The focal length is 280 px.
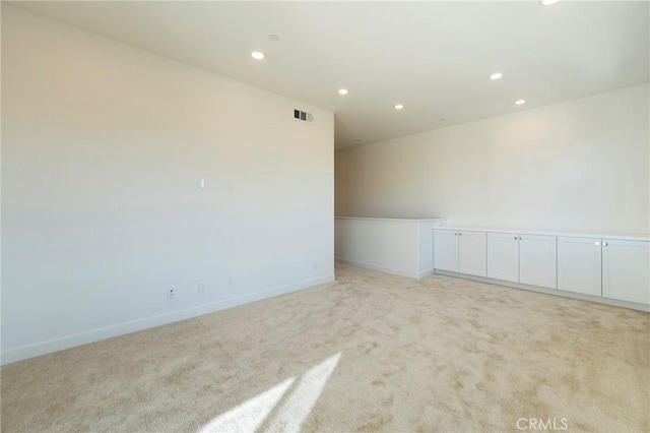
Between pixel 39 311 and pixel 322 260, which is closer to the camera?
pixel 39 311

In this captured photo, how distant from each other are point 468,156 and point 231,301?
4.82 metres

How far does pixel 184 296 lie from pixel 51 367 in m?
1.18

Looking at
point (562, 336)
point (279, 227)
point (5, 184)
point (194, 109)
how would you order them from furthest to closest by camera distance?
1. point (279, 227)
2. point (194, 109)
3. point (562, 336)
4. point (5, 184)

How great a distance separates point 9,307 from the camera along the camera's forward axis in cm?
233

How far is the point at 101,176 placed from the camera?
2719 mm

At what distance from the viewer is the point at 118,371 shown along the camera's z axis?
220 cm

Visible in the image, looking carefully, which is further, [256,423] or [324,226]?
[324,226]

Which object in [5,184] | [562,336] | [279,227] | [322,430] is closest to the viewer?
[322,430]

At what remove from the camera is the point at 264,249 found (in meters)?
3.94

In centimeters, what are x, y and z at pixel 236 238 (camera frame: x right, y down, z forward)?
(-116, 29, 365)

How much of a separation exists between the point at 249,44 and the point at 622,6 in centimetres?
325

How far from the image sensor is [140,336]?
2.78 meters

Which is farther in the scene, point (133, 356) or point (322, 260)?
point (322, 260)

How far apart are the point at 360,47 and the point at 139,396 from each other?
11.5 ft

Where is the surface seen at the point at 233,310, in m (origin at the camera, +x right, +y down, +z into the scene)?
(-1.15, 1.17, 3.49)

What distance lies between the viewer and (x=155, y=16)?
8.00 feet

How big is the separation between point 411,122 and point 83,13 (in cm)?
470

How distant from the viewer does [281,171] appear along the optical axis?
4129mm

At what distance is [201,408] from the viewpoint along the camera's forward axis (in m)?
1.79

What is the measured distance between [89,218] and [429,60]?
386cm

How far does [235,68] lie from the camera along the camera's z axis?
3.31 m

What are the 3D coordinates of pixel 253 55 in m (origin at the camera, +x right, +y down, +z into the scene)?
(-0.78, -1.74, 3.02)
